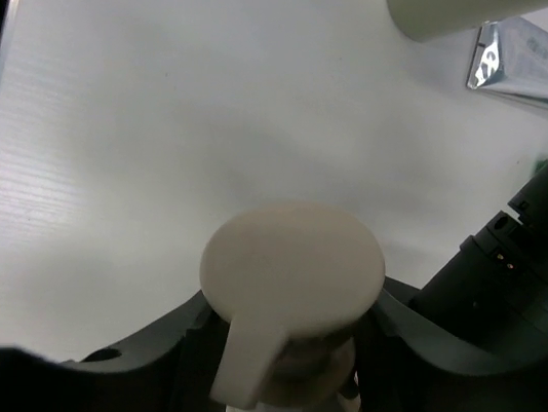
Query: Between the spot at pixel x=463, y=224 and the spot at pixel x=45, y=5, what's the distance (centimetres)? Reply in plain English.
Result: 36.4 cm or so.
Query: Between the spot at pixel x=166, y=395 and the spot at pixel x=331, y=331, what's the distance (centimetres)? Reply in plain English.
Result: 4.0 cm or so.
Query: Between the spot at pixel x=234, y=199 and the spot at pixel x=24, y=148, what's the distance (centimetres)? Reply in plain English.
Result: 12.6 cm or so.
